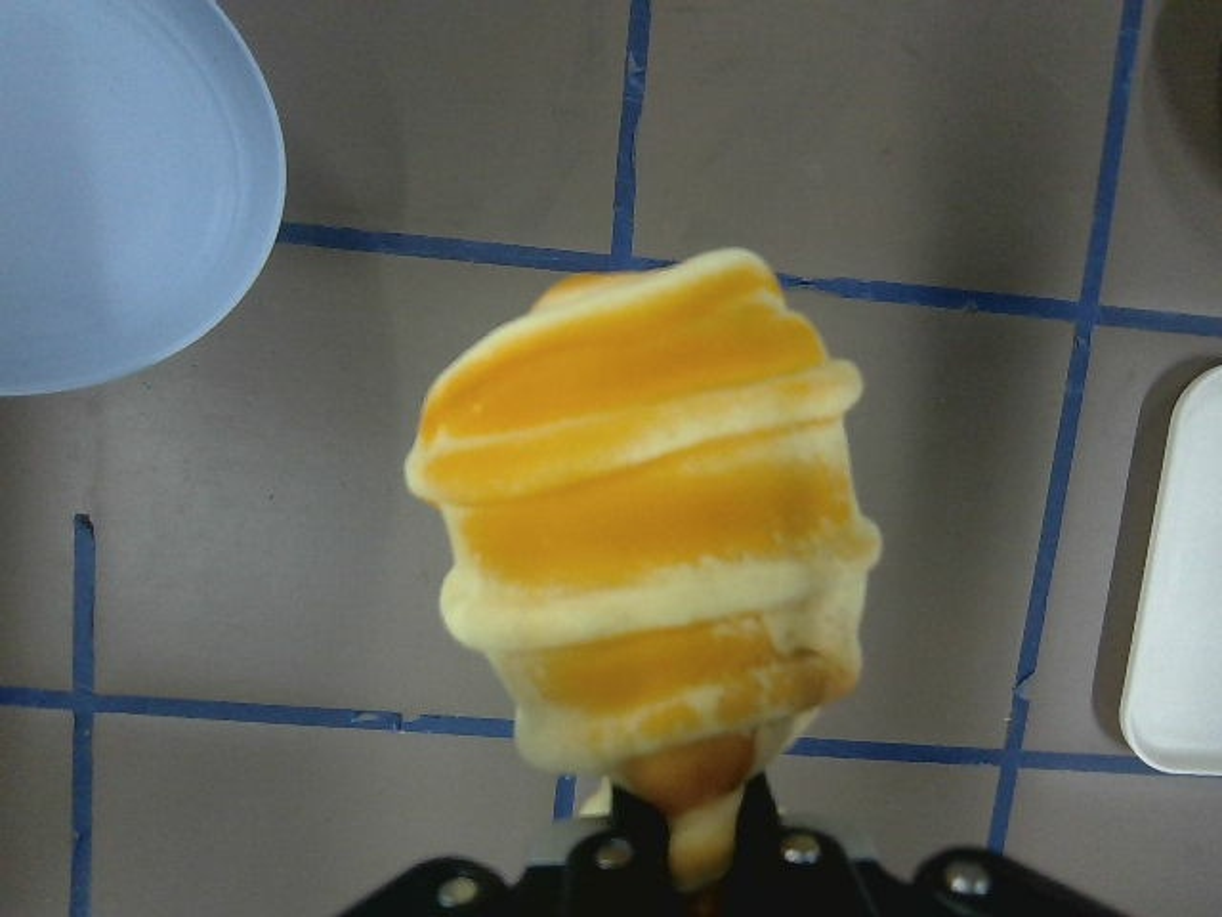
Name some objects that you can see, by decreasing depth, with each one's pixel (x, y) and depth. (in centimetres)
white tray: [1171, 702]; 48.1 cm
light blue plate: [142, 172]; 40.7 cm

